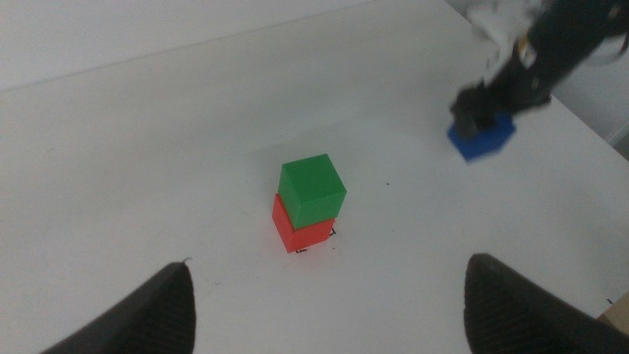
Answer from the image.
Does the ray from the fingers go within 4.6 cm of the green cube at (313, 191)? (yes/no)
no
